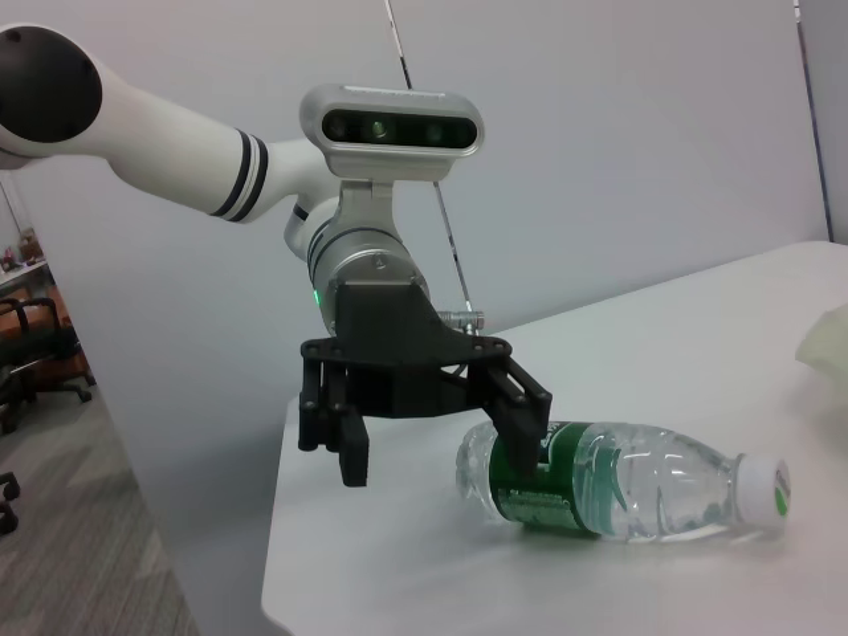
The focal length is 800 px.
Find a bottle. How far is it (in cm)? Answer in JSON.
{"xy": [623, 482], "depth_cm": 40.8}
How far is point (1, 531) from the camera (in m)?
2.75
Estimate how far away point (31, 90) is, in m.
0.40
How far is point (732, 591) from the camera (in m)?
0.37
